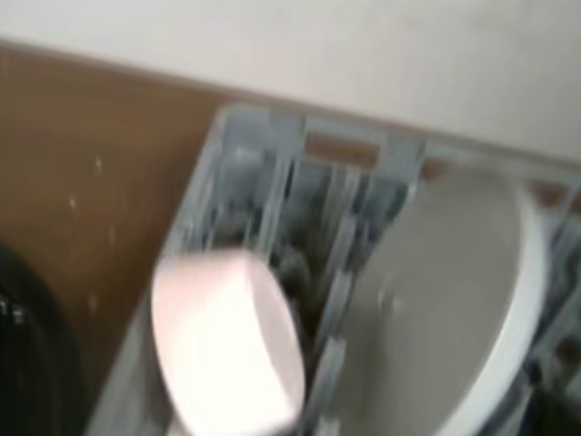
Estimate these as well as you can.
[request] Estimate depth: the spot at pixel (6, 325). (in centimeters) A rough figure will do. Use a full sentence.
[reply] From the viewpoint of this photo, the spot at pixel (6, 325) is 43 centimeters away.
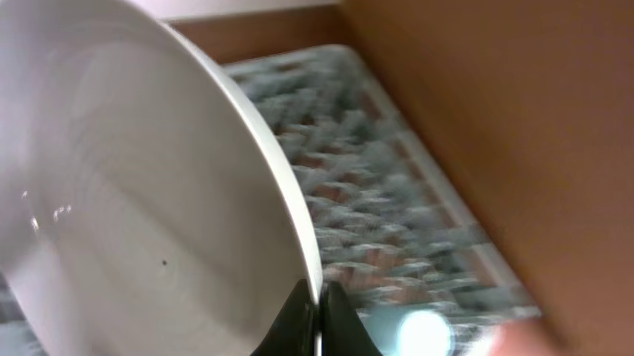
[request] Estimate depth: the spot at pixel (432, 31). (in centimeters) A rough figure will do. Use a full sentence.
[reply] From the viewpoint of this photo, the spot at pixel (432, 31) is 58 centimeters away.
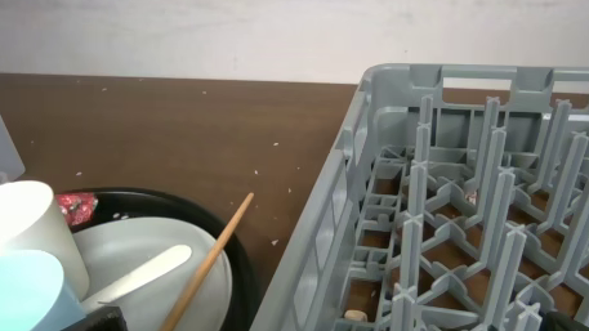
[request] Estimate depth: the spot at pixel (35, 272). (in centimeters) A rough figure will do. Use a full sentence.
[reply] From the viewpoint of this photo, the spot at pixel (35, 272) is 24 centimeters away.
